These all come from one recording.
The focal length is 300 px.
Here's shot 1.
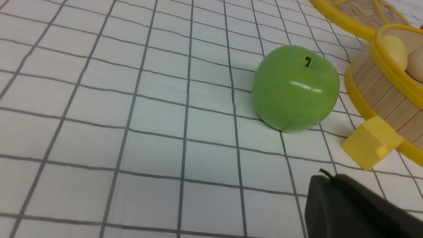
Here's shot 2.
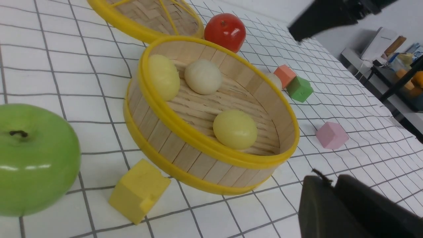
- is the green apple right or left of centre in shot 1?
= right
